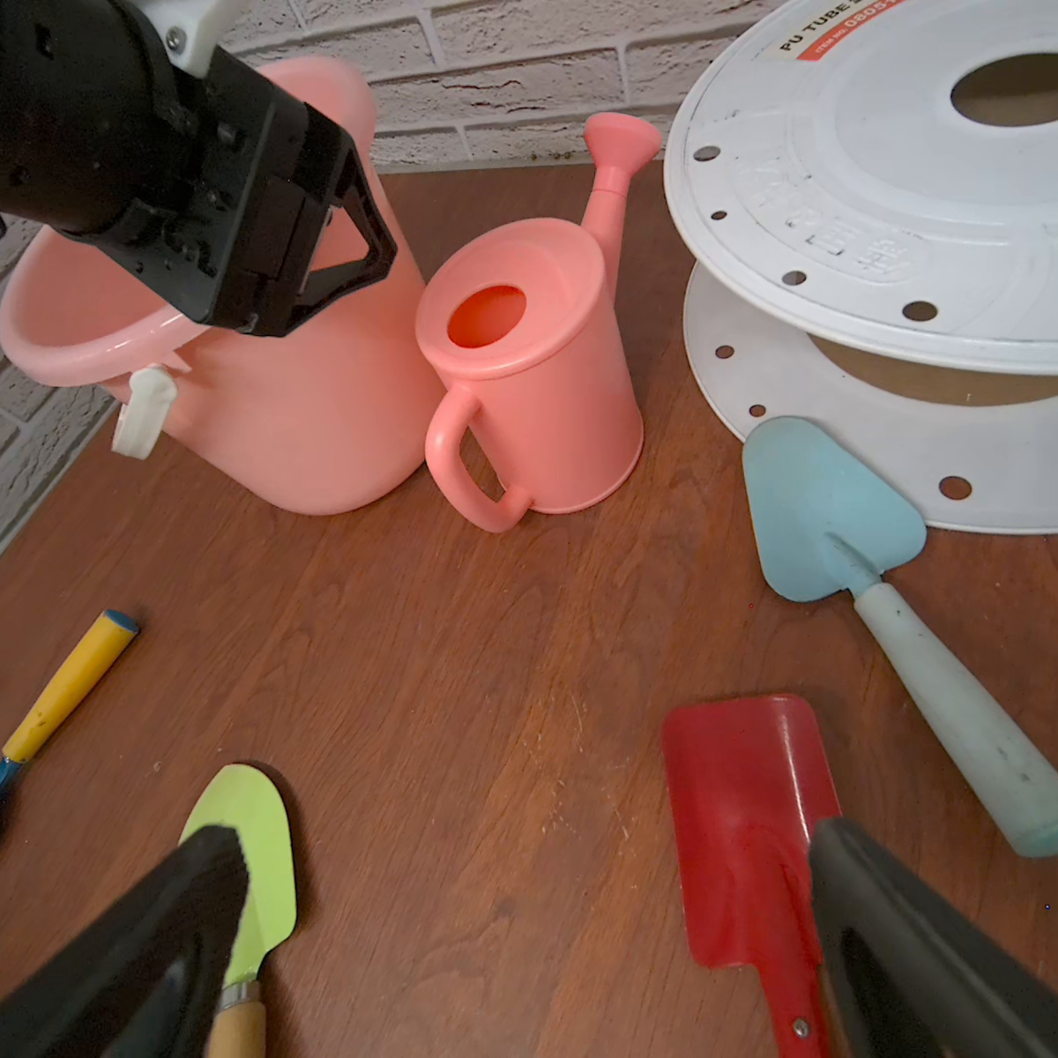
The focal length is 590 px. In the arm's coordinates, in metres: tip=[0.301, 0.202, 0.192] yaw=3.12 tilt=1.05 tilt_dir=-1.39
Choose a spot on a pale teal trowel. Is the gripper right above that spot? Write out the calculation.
Pale teal trowel: pixel (835, 523)
Going straight down, the gripper lands at: (678, 896)
Gap right in the image ≈ 0.091 m
Gap up in the image ≈ 0.144 m
Image right, in the arm's axes = (cos(yaw), sin(yaw)) = (cos(3.12), sin(3.12)) = (-1.000, 0.022)
Image up, in the arm's axes = (-sin(yaw), cos(yaw)) = (-0.022, -1.000)
Move = gap right · image right + gap up · image up = 0.091 · (-1.000, 0.022) + 0.144 · (-0.022, -1.000) = (-0.094, -0.142) m
Goal = tip + move = (0.301, 0.202) + (-0.094, -0.142) = (0.207, 0.060) m
Distance to move = √((-0.094)² + (-0.142)²) = 0.170 m
Lined up (within 0.02 m)? 0.170 ≥ 0.02, so no
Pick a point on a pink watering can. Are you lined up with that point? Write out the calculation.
Pink watering can: pixel (517, 332)
Going straight down, the gripper lands at: (678, 896)
Gap right in the image ≈ -0.033 m
Gap up in the image ≈ 0.196 m
Image right, in the arm's axes = (cos(yaw), sin(yaw)) = (cos(3.12), sin(3.12)) = (-1.000, 0.022)
Image up, in the arm's axes = (-sin(yaw), cos(yaw)) = (-0.022, -1.000)
Move = gap right · image right + gap up · image up = -0.033 · (-1.000, 0.022) + 0.196 · (-0.022, -1.000) = (0.029, -0.197) m
Goal = tip + move = (0.301, 0.202) + (0.029, -0.197) = (0.330, 0.005) m
Distance to move = √(0.029² + (-0.197)²) = 0.199 m
Lined up (within 0.02 m)? 0.199 ≥ 0.02, so no
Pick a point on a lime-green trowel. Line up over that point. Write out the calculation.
Lime-green trowel: pixel (242, 802)
Going straight down, the gripper lands at: (678, 896)
Gap right in the image ≈ -0.232 m
Gap up in the image ≈ 0.040 m
Image right, in the arm's axes = (cos(yaw), sin(yaw)) = (cos(3.12), sin(3.12)) = (-1.000, 0.022)
Image up, in the arm's axes = (-sin(yaw), cos(yaw)) = (-0.022, -1.000)
Move = gap right · image right + gap up · image up = -0.232 · (-1.000, 0.022) + 0.040 · (-0.022, -1.000) = (0.231, -0.045) m
Goal = tip + move = (0.301, 0.202) + (0.231, -0.045) = (0.532, 0.157) m
Distance to move = √(0.231² + (-0.045)²) = 0.235 m
Already lined up (within 0.02 m)? 0.235 ≥ 0.02, so no
